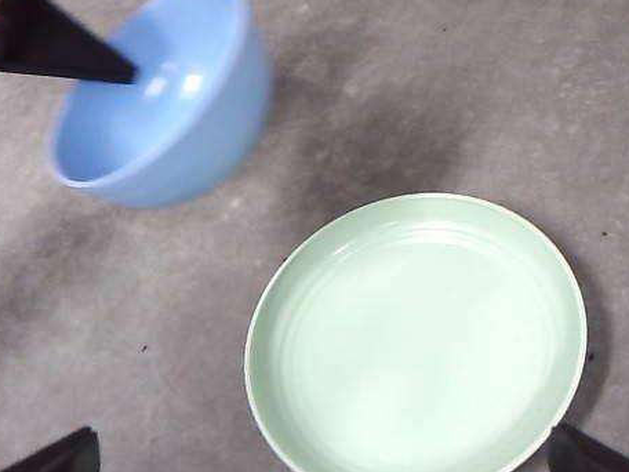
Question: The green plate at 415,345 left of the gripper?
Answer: No

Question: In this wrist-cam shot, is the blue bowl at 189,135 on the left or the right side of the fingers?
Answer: Left

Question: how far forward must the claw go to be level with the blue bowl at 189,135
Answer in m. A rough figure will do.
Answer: Around 0.22 m

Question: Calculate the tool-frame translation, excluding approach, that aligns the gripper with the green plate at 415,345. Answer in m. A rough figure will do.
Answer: 0.06 m to the right; 0.09 m down

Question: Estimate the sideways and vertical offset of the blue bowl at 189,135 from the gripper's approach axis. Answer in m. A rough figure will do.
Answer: 0.07 m to the left; 0.03 m up

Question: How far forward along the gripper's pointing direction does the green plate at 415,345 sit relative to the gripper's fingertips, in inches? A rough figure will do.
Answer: Around 9 in

